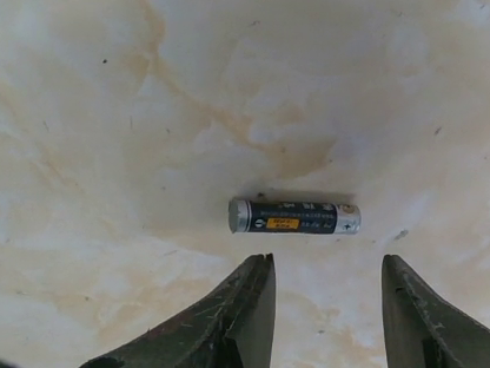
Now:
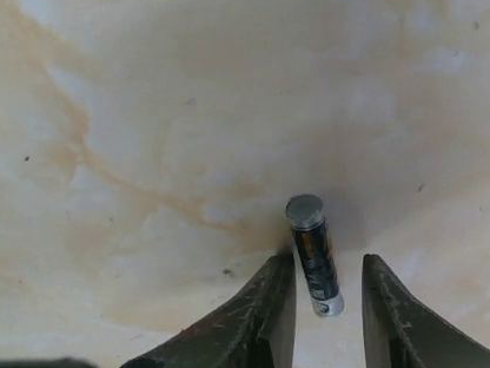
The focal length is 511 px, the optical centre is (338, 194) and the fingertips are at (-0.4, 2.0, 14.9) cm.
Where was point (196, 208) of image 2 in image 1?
[243, 127]
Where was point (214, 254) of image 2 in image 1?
[252, 175]
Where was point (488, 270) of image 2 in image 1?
[484, 220]
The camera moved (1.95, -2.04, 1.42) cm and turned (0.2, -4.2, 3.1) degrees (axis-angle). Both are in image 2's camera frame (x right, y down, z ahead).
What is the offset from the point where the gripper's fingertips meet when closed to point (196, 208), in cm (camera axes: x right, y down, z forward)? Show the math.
Match in image 1: (243, 127)
Lens distortion: small
Corrected for the turn = (243, 127) rotated by (-0.2, 4.2, -3.1) degrees = (278, 134)
Shift in x = 278 − 196 = 82 px
Pixels from centre = 278 − 338 = -60 px
Depth = (focal length × move right − pixels from centre × move ahead) / shift = (511 × 1.95 − (-60) × 1.42) / 82 = (996.45 − (-85.2)) / 82 = 1081.65 / 82 = 13.2 cm
Right of the camera = (x − centre x) × depth / focal length = (196 − 338) × 13.2 / 511 = -3.7 cm
Down from the camera = (y − centre y) × depth / focal length = (208 − 194) × 13.2 / 511 = 0.4 cm
Offset = (right, down, depth) − fingertips = (-3.7, 0.4, 13.2) − (-0.4, 2.0, 14.9) = (-3.3, -1.6, -1.7) cm
Between the fingers? no
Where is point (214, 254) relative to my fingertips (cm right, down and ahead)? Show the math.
Match in image 1: (252, 175)
Lens distortion: small
Corrected for the turn = (252, 175) rotated by (-0.2, 4.2, -3.1) degrees = (289, 181)
Shift in x = 289 − 214 = 75 px
Pixels from centre = 289 − 338 = -49 px
Depth = (focal length × move right − pixels from centre × move ahead) / shift = (511 × 1.95 − (-49) × 1.42) / 75 = (996.45 − (-69.58)) / 75 = 1066.03 / 75 = 14.2 cm
Right of the camera = (x − centre x) × depth / focal length = (214 − 338) × 14.2 / 511 = -3.4 cm
Down from the camera = (y − centre y) × depth / focal length = (254 − 194) × 14.2 / 511 = 1.7 cm
Offset = (right, down, depth) − fingertips = (-3.4, 1.7, 14.2) − (-0.4, 2.0, 14.9) = (-3.0, -0.3, -0.7) cm
Between the fingers? maybe
